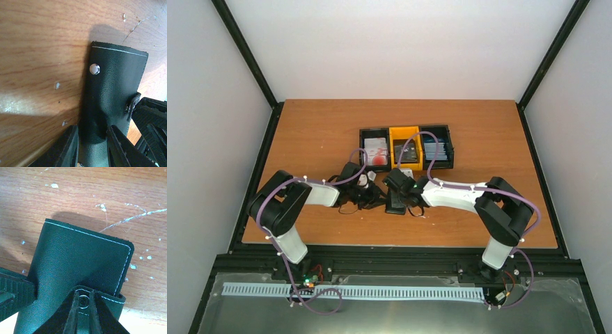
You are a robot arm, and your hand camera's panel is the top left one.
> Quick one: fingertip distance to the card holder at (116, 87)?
1.4 inches
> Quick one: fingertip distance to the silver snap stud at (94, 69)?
1.8 inches
